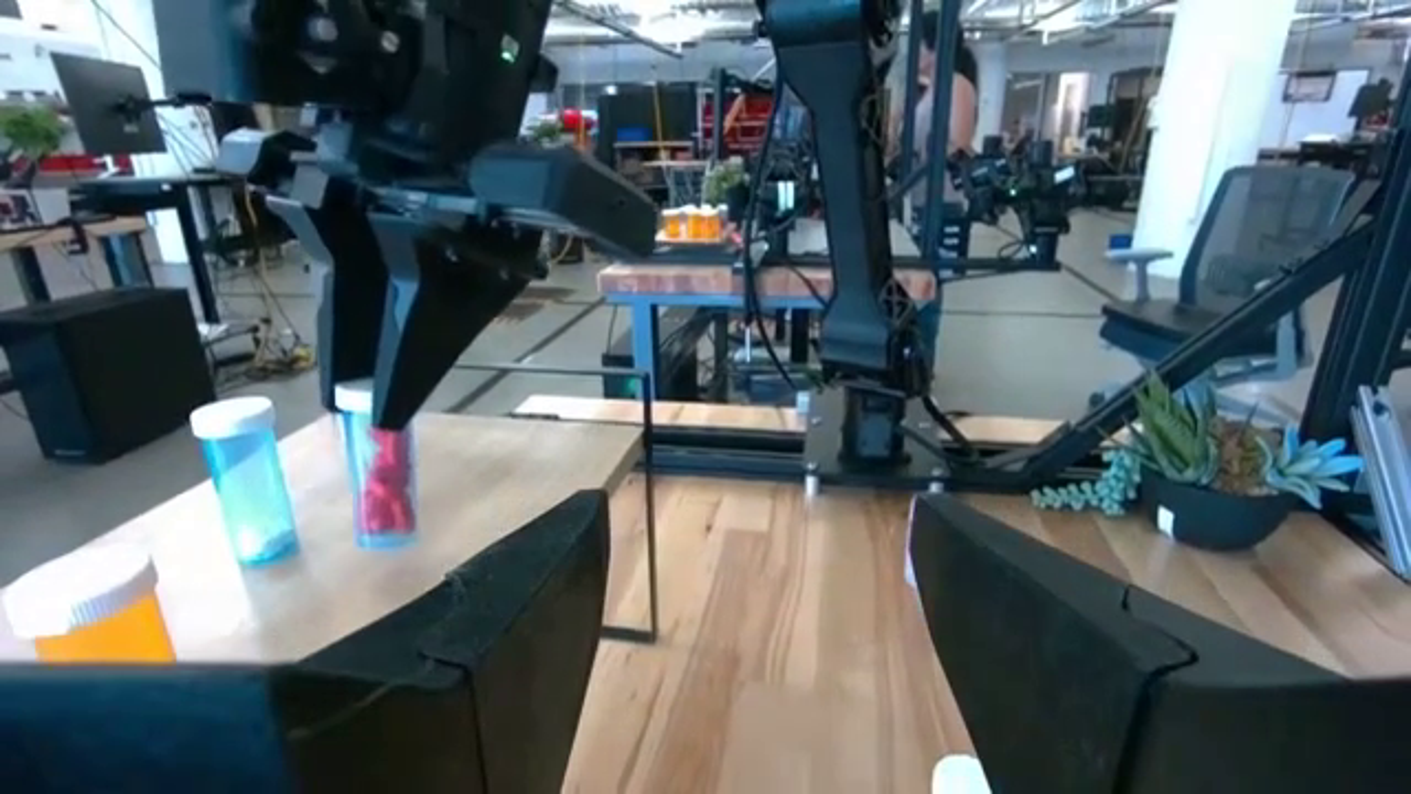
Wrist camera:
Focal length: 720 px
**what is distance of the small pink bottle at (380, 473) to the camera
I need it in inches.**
10.6 inches

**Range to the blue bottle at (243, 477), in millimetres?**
274 millimetres

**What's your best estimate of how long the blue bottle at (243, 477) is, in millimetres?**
68 millimetres

